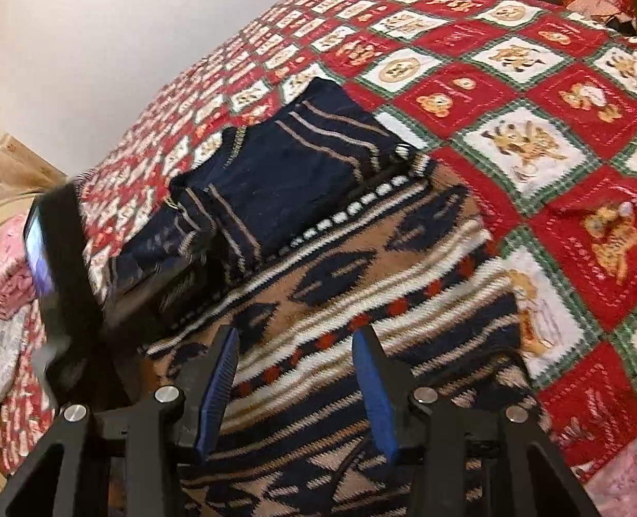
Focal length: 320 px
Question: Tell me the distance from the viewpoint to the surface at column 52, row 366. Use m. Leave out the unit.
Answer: 0.10

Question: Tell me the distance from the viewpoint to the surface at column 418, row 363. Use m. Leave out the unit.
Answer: 0.18

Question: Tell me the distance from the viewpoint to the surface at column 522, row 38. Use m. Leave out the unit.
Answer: 0.24

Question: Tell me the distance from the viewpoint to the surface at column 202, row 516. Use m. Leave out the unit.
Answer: 0.21

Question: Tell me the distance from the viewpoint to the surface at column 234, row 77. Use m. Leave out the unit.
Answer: 0.65

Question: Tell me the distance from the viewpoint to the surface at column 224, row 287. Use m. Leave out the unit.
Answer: 0.28

